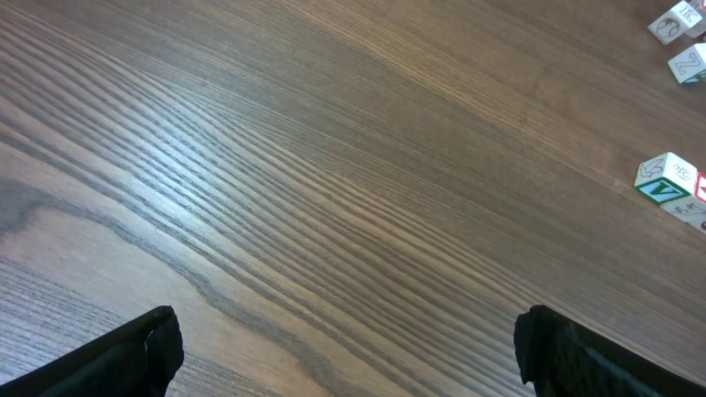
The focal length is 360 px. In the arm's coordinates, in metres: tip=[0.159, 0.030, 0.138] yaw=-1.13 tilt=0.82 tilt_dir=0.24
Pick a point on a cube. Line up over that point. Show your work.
Cube: pixel (665, 181)
Going straight down, the gripper lands at: (304, 325)
Error right in the image ≈ 0.308 m
Error up in the image ≈ 0.121 m
Image right, in the arm's axes = (cos(yaw), sin(yaw)) = (cos(-1.13), sin(-1.13)) = (0.427, -0.904)
Image up, in the arm's axes = (-sin(yaw), cos(yaw)) = (0.904, 0.427)
Move = error right × image right + error up × image up = 0.308 × (0.427, -0.904) + 0.121 × (0.904, 0.427) = (0.241, -0.227) m
Target = tip + move = (0.159, 0.030) + (0.241, -0.227) = (0.400, -0.197) m
Length of the move = √(0.241² + (-0.227)²) = 0.331 m
Lined up before the move (within 0.02 m)? 0.331 ≥ 0.02, so no
